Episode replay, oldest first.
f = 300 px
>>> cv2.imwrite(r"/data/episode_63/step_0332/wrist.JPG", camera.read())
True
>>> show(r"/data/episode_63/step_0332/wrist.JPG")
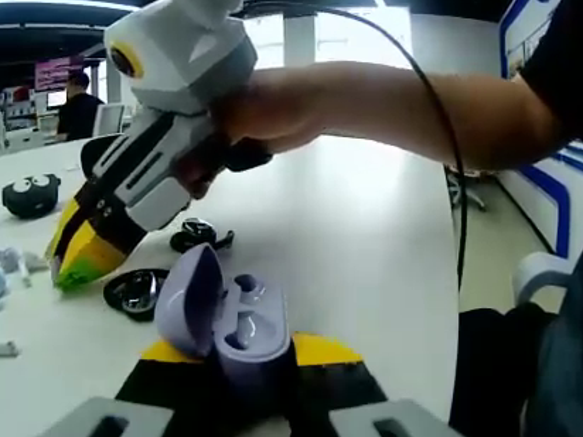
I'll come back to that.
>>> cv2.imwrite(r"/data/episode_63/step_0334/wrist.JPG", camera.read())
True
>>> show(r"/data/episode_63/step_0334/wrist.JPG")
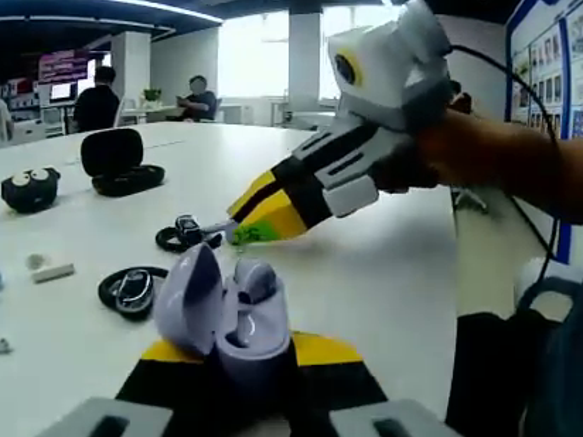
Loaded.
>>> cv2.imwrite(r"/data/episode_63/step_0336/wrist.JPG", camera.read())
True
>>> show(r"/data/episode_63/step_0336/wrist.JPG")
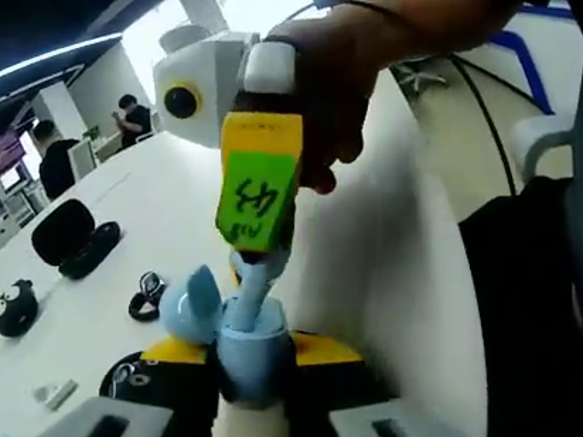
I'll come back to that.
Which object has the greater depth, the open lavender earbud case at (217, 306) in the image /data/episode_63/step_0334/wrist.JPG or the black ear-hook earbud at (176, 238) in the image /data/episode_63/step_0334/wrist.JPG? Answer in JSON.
{"estimate": "black ear-hook earbud"}
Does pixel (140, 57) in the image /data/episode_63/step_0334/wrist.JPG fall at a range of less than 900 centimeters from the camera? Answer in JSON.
{"estimate": true}
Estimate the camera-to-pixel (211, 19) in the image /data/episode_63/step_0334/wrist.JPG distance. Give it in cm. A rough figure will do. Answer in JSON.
{"estimate_cm": 453}
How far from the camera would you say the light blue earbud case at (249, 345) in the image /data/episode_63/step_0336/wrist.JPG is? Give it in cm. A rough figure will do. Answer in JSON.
{"estimate_cm": 8}
